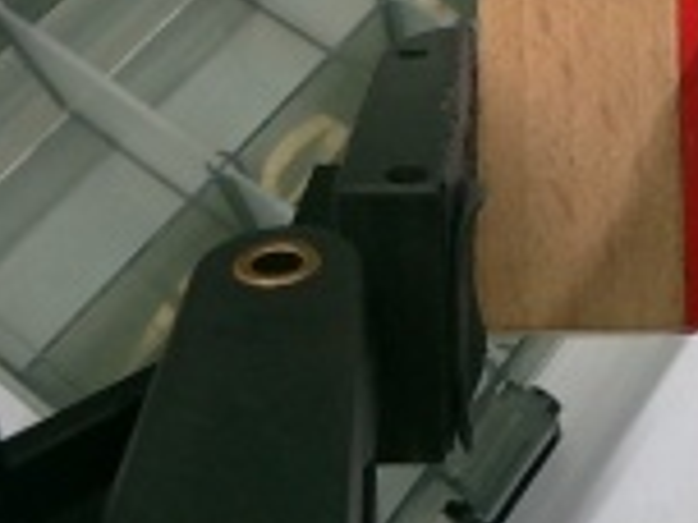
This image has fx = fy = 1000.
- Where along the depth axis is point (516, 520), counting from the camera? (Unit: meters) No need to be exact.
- 0.19 meters
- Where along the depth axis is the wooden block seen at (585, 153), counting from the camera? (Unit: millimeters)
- 87 millimeters
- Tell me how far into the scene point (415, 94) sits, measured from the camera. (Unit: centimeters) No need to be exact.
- 9 centimeters
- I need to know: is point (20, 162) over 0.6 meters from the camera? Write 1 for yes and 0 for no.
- 0
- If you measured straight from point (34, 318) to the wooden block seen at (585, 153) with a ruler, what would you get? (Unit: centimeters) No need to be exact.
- 16 centimeters
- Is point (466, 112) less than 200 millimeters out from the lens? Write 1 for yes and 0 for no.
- 1
